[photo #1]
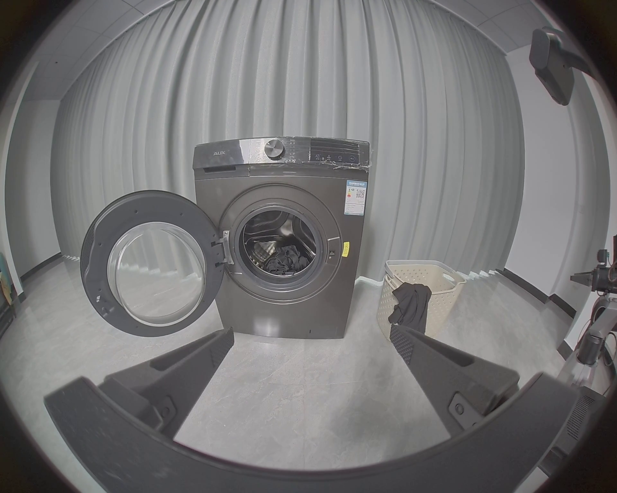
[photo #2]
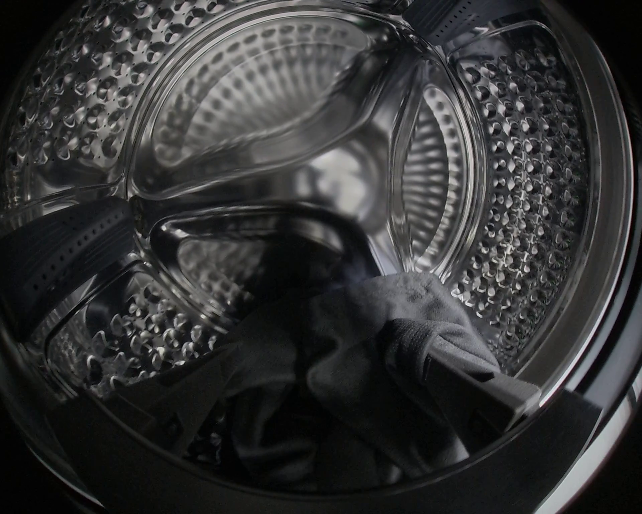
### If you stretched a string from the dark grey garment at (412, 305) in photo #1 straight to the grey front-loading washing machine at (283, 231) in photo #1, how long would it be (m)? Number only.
0.676

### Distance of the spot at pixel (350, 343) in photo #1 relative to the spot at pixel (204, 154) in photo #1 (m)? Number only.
1.004

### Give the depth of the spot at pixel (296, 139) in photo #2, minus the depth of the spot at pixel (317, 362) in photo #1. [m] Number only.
-0.497

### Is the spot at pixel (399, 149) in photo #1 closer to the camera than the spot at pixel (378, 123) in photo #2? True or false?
False

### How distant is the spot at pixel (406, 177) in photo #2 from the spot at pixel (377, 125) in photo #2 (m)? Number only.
0.067

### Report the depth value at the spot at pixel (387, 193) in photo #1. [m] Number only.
1.053

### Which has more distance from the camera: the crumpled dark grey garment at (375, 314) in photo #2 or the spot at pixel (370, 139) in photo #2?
spot at pixel (370, 139) in photo #2

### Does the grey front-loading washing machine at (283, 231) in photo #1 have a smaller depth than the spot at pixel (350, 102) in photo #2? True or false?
False

